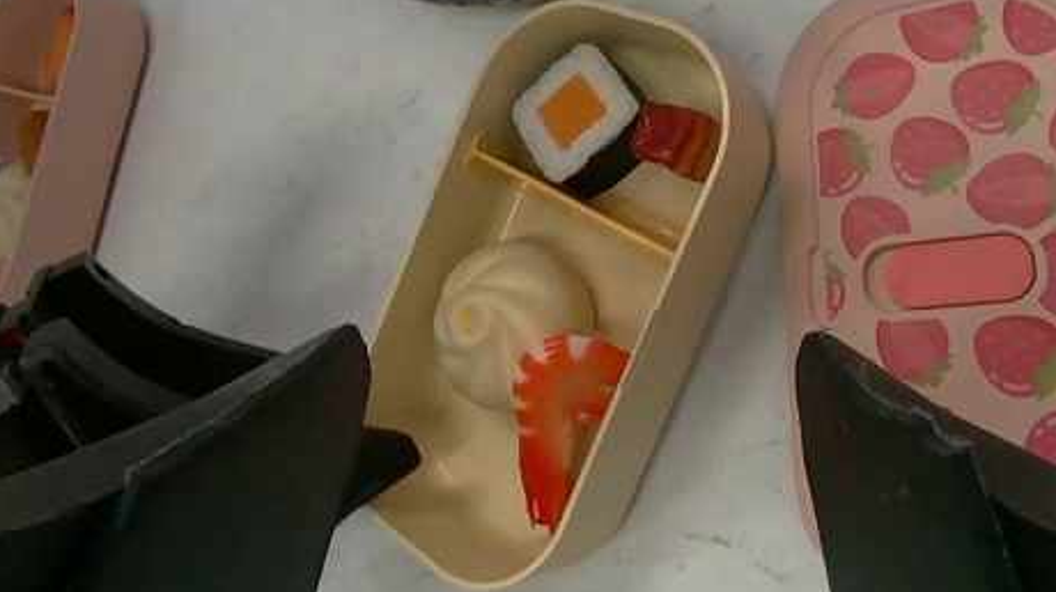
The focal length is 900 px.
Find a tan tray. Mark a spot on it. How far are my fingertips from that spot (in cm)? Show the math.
Where the fingertips would meet: pixel (580, 350), depth ≈ 14.9 cm
Tan tray: pixel (655, 246), depth ≈ 28.9 cm
Ahead = object depth - fingertip depth = 28.9 - 14.9 = 14.0 cm
Right of the fingertips ≈ 1.8 cm
Down from the fingertips ≈ -1.8 cm
Total distance = √(ahead² + right² + down²) = √(14.0² + 1.8² + (-1.8)²) = 14.2 cm
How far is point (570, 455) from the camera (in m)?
0.292
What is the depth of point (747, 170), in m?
0.278
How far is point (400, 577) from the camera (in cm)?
34.9
